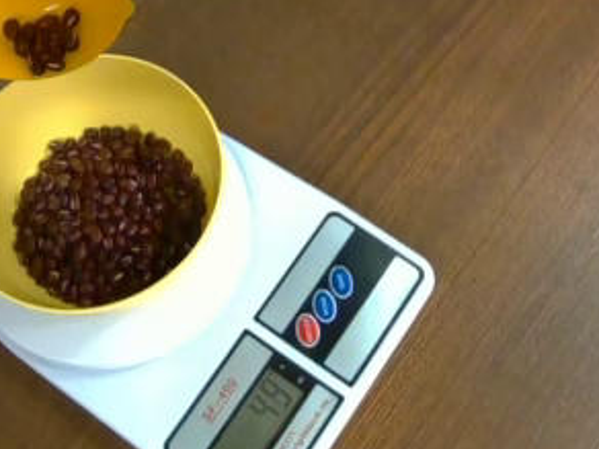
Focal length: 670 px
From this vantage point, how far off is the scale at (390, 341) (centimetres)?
31.9 cm
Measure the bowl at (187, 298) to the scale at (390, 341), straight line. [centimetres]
9.8 cm
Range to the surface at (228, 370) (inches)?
12.0 in
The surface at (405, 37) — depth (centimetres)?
40.1 cm
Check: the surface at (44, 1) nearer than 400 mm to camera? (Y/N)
Y
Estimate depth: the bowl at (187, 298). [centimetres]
29.9 cm
